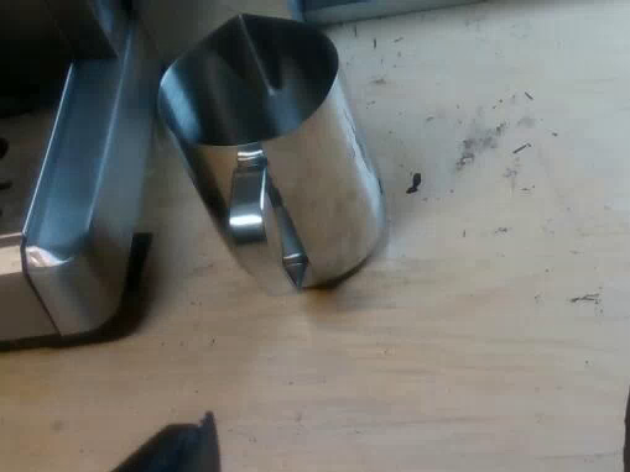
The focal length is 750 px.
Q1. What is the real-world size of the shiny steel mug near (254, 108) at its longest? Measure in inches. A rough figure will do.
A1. 5

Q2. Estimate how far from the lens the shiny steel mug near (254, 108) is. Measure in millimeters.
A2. 340

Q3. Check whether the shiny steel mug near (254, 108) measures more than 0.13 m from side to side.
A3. Nope.

